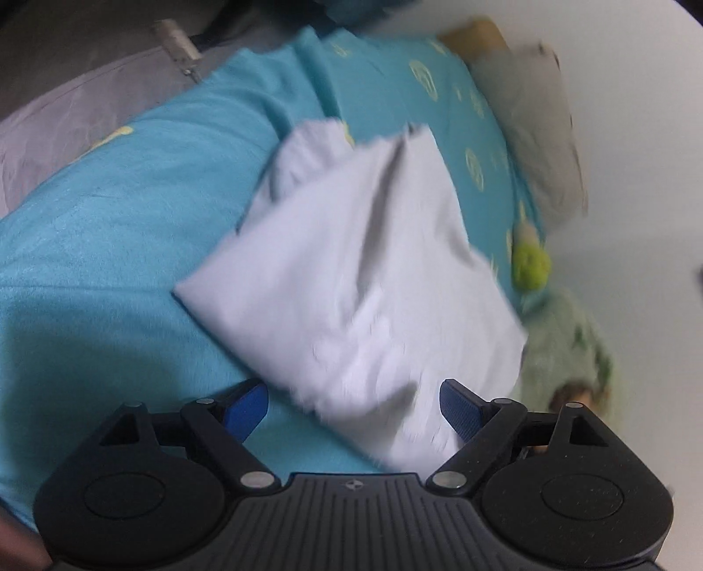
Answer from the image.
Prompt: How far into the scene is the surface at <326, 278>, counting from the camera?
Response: 15 cm

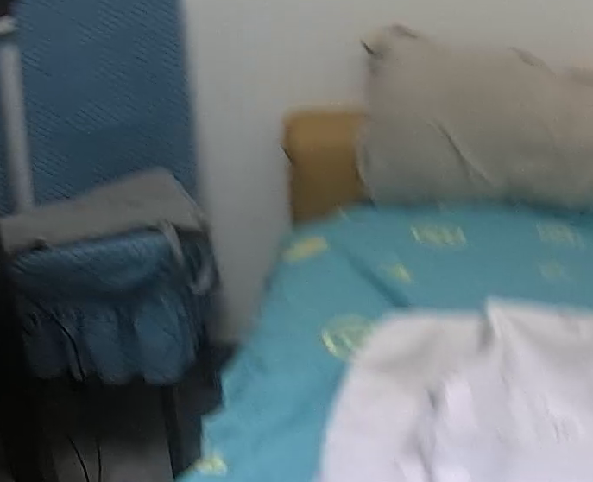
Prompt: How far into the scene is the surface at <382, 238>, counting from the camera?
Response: 92 cm

